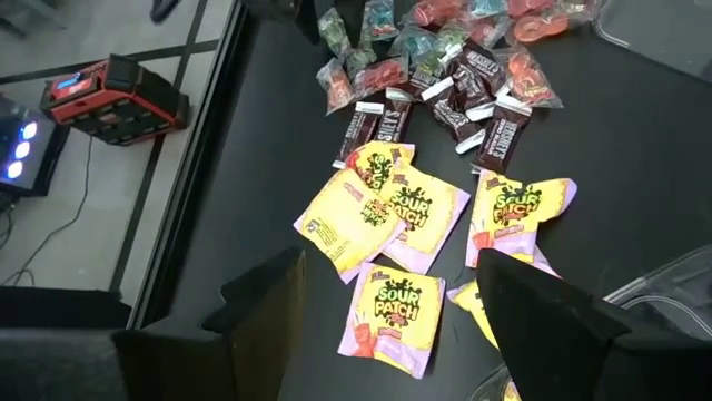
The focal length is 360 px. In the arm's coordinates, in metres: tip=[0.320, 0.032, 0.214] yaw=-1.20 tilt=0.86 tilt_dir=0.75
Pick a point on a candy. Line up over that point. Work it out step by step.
Candy: pixel (428, 202)
Where the gripper would land: (475, 328)
Offset right in the picture ≈ -0.023 m
Offset up in the picture ≈ 0.102 m
Picture right, in the arm's axes = (cos(yaw), sin(yaw)) = (cos(-1.20), sin(-1.20)) = (0.362, -0.932)
Picture up, in the arm's axes = (-sin(yaw), cos(yaw)) = (0.932, 0.362)
Move = offset right * picture right + offset up * picture up = -0.023 * (0.362, -0.932) + 0.102 * (0.932, 0.362) = (0.087, 0.058) m
New position = tip + move = (0.320, 0.032) + (0.087, 0.058) = (0.407, 0.090) m
Length of the move = sqrt(0.087^2 + 0.058^2) = 0.105 m
Lined up to begin with (within 0.02 m)? 0.105 >= 0.02, so no
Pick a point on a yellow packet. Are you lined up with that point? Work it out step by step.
Yellow packet: pixel (372, 160)
Where the gripper would land: (475, 328)
Offset right in the picture ≈ -0.069 m
Offset up in the picture ≈ 0.147 m
Picture right, in the arm's axes = (cos(yaw), sin(yaw)) = (cos(-1.20), sin(-1.20)) = (0.362, -0.932)
Picture up, in the arm's axes = (-sin(yaw), cos(yaw)) = (0.932, 0.362)
Move = offset right * picture right + offset up * picture up = -0.069 * (0.362, -0.932) + 0.147 * (0.932, 0.362) = (0.112, 0.118) m
New position = tip + move = (0.320, 0.032) + (0.112, 0.118) = (0.432, 0.150) m
Length of the move = sqrt(0.112^2 + 0.118^2) = 0.163 m
Lined up (within 0.02 m)? 0.163 >= 0.02, so no
